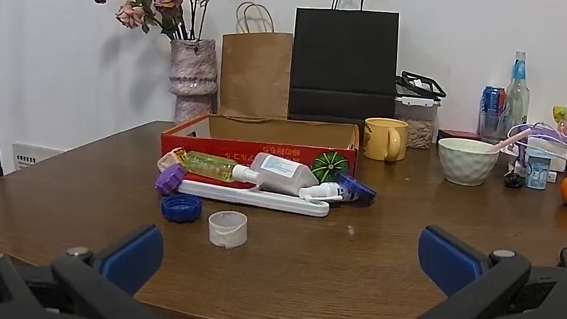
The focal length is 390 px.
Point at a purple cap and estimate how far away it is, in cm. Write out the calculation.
Pixel: (170, 180)
Edges: (161, 195), (178, 163)
Apparent size = √((178 − 161)² + (195 − 163)²) = 36 px
Real size ≈ 5.3 cm
Depth = focal length × real size / apparent size = 390 × 5.3 / 36 = 57.4 cm
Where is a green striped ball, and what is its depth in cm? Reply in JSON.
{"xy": [326, 168], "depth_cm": 61.1}
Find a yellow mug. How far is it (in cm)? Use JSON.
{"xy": [387, 139], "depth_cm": 79.1}
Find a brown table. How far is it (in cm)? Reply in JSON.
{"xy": [397, 256], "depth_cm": 41.6}
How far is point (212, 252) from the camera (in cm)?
41.3
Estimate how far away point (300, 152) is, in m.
0.61
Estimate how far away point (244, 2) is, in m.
1.05
